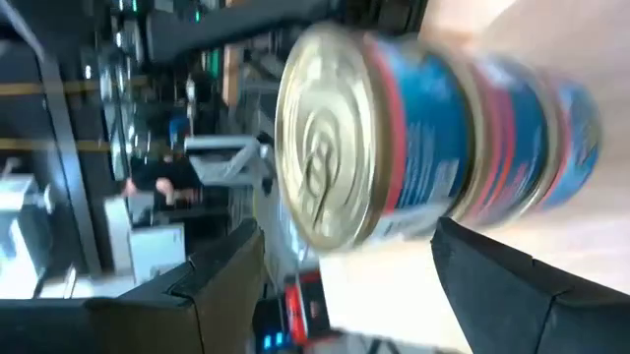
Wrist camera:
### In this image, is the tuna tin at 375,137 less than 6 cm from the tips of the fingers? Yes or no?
yes

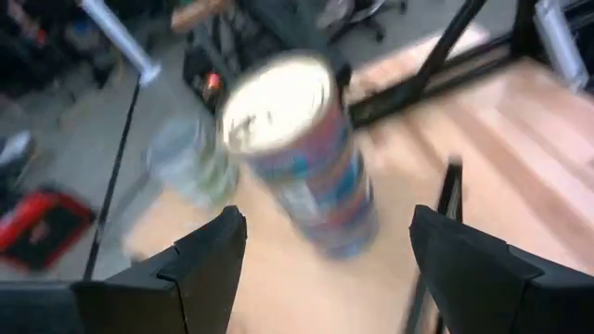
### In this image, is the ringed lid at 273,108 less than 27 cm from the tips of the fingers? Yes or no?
yes

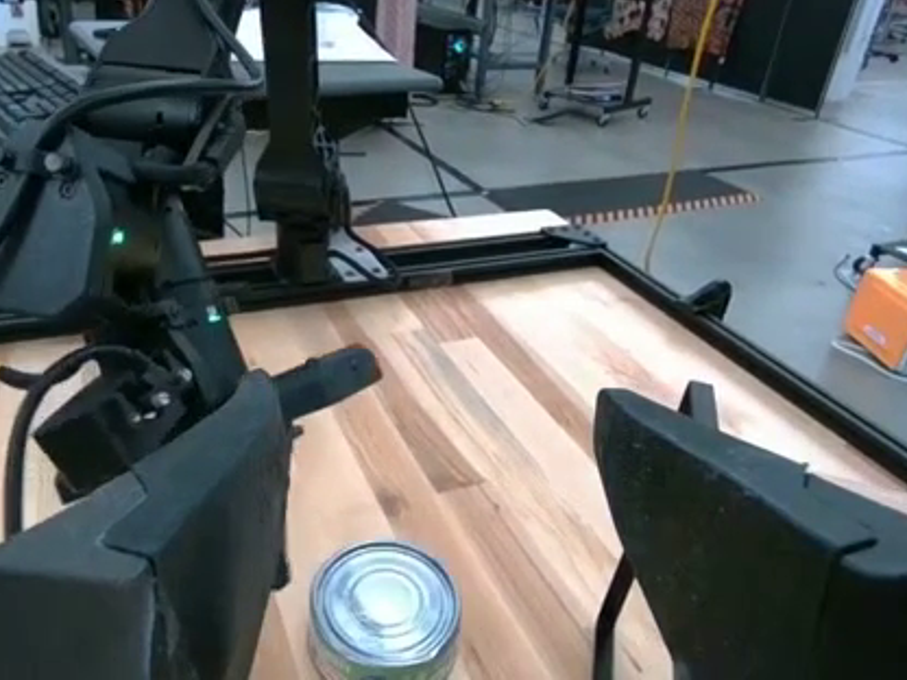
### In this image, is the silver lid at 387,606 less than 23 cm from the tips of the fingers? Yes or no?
no

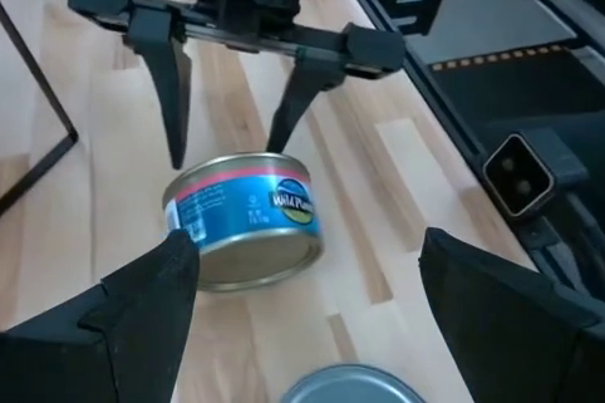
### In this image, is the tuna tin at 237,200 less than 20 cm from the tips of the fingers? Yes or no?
yes

